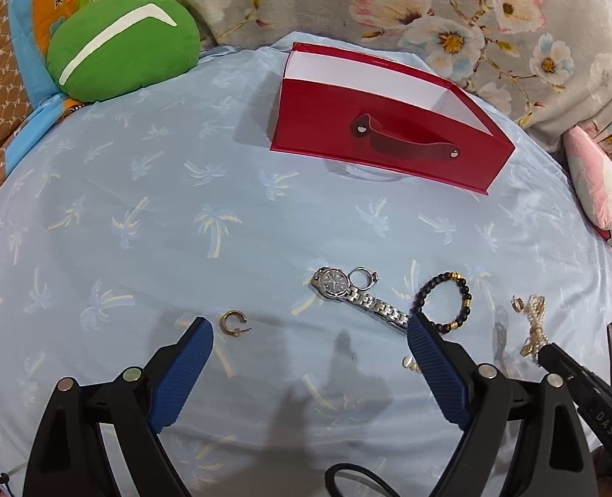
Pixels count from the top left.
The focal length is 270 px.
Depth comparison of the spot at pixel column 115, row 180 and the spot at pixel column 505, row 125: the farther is the spot at pixel column 505, row 125.
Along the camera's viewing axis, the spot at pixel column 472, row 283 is 233 mm out.
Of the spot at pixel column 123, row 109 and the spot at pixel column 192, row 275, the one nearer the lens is the spot at pixel column 192, row 275.
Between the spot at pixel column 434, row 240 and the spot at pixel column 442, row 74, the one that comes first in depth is the spot at pixel column 434, row 240.
